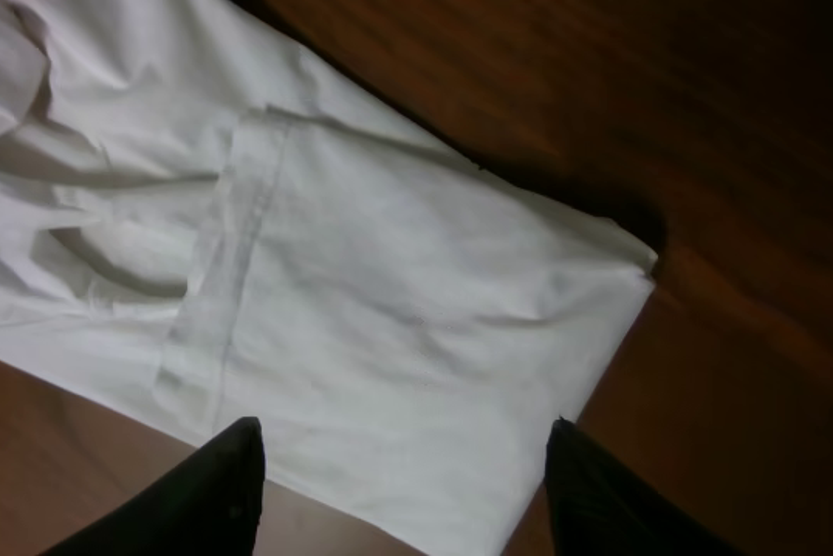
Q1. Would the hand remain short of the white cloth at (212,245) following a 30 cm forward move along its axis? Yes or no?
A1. no

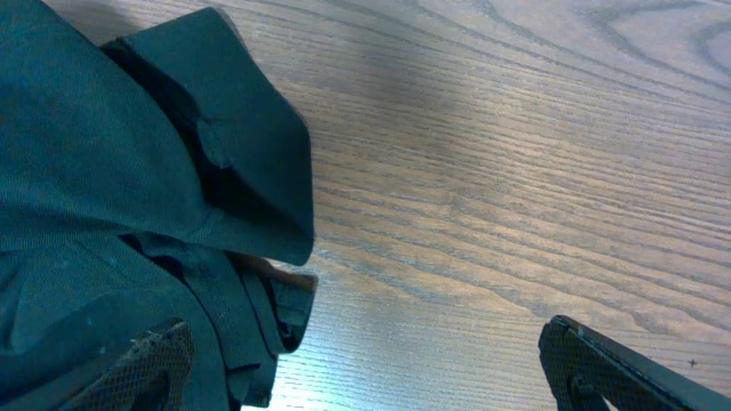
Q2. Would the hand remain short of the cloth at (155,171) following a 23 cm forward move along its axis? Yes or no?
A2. no

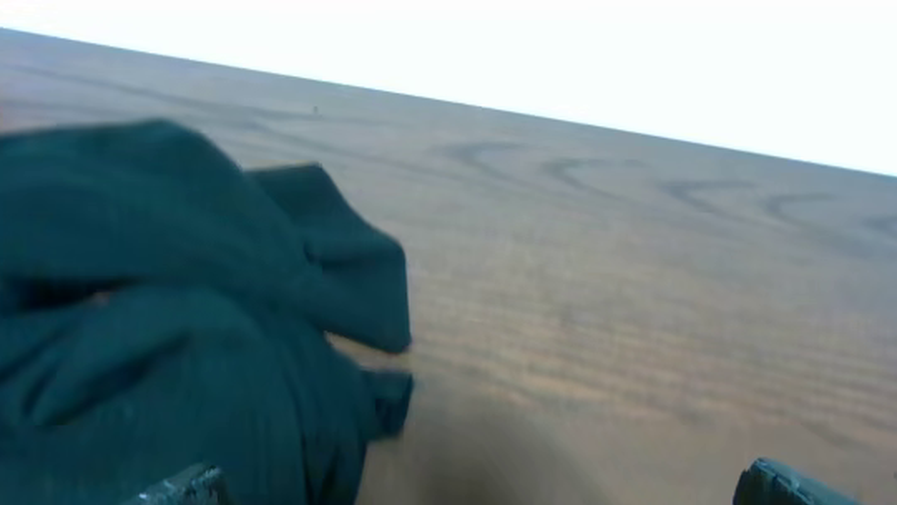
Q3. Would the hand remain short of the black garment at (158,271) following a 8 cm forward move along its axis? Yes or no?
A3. yes

